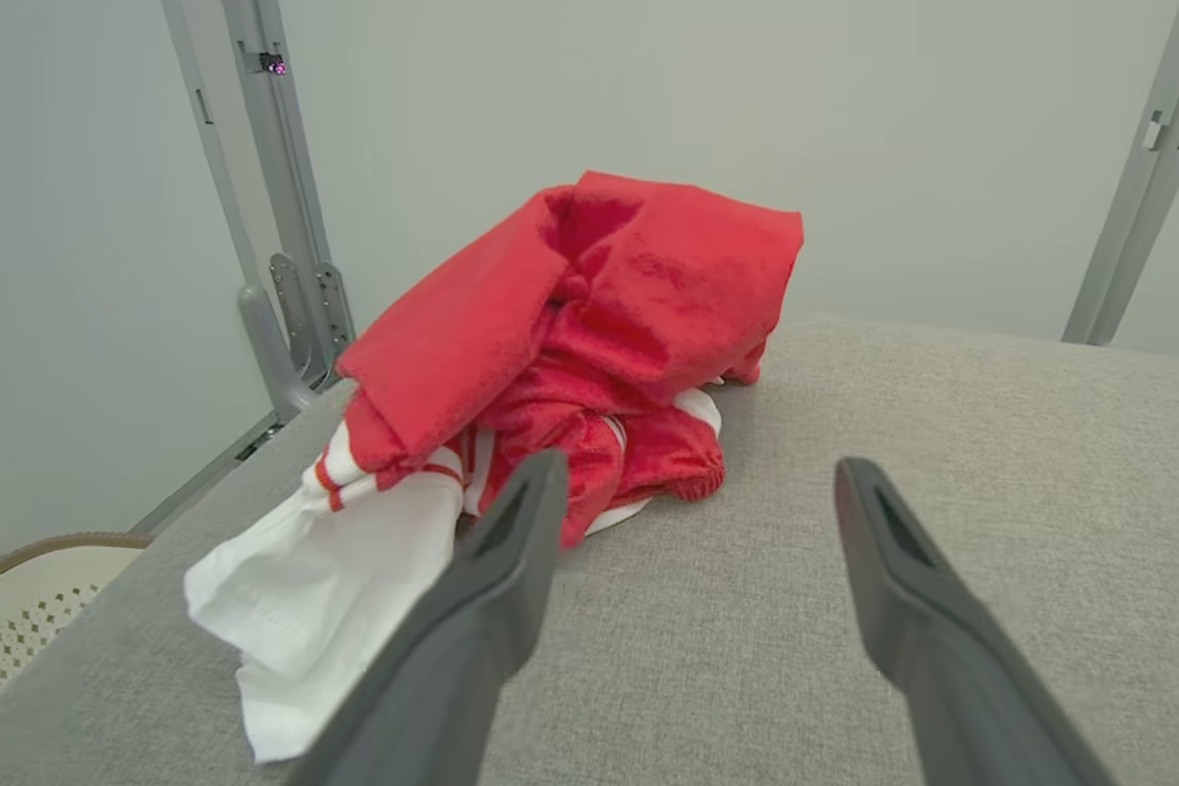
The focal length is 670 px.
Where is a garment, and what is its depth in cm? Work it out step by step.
Pixel: (601, 308)
Edges: (192, 616), (801, 231)
Apparent size = √((801 - 192)² + (616 - 231)²) = 720 px
True size ≈ 24.8 cm
Depth = focal length · true size / apparent size = 670 · 24.8 / 720 = 23.1 cm
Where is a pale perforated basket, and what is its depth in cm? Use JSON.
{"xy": [25, 595], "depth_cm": 53.7}
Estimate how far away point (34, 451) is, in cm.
54.9
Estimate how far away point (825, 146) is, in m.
0.689
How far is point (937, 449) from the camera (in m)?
0.330
